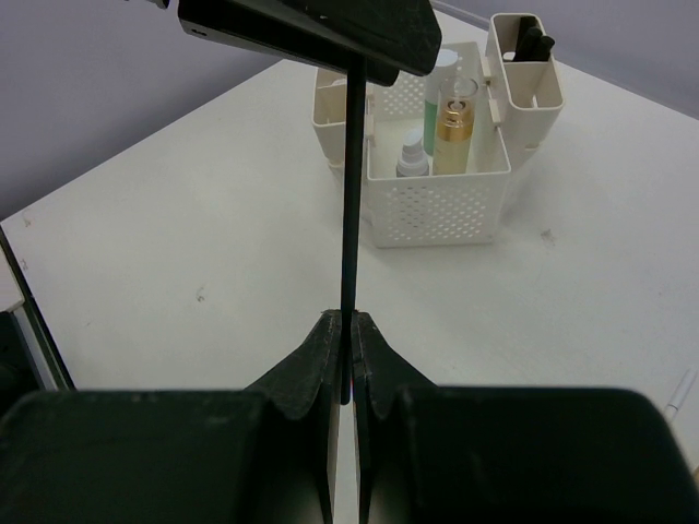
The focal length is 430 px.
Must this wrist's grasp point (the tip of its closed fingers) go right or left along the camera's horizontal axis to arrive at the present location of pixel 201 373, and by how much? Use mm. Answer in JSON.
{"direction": "left", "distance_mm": 131}

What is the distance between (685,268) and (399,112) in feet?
1.130

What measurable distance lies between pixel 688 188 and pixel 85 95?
0.722 metres

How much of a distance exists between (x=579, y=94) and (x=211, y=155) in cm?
47.9

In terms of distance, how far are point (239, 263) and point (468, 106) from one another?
0.903ft

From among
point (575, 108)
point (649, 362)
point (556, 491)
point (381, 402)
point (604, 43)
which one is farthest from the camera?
point (604, 43)

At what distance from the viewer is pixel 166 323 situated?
1.394 feet

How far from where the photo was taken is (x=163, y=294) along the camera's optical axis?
445 mm

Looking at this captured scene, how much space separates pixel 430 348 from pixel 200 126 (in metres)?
0.441

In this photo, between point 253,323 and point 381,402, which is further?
point 253,323

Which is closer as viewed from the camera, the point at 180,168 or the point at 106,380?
the point at 106,380

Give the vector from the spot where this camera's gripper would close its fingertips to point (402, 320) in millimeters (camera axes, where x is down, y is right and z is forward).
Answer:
(35, 52, 248)

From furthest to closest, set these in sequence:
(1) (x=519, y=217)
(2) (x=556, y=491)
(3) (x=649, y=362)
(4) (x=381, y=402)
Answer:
(1) (x=519, y=217)
(3) (x=649, y=362)
(4) (x=381, y=402)
(2) (x=556, y=491)

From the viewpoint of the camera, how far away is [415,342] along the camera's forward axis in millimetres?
384

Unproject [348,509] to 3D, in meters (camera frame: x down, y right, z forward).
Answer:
(0.185, 0.002, 0.317)

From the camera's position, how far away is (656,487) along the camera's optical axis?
2.9 centimetres

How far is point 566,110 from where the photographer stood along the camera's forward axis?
1.733 feet

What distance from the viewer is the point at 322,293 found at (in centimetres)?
42.3

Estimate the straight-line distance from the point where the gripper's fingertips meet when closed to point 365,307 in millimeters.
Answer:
262

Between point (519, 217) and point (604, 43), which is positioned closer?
point (519, 217)

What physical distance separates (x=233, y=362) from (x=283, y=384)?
1.086ft

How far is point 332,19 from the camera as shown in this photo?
111 millimetres

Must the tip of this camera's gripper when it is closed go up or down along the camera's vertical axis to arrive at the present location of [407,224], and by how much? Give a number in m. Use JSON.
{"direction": "up", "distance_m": 0.055}

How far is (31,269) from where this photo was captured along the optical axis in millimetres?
486

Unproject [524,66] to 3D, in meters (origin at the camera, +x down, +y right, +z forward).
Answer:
(-0.171, 0.158, 0.375)

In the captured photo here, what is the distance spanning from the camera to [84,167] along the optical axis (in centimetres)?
61.2

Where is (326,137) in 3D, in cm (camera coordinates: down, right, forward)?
(-10.5, -1.7, 36.7)
